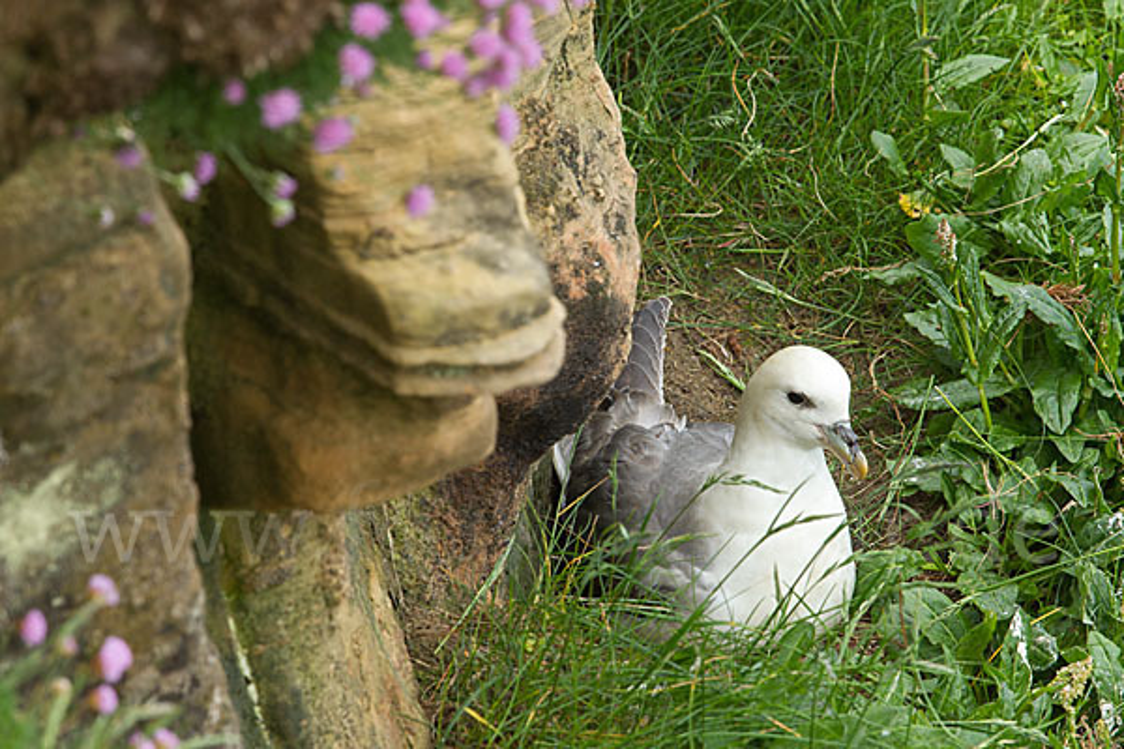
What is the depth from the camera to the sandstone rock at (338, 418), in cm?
334.7
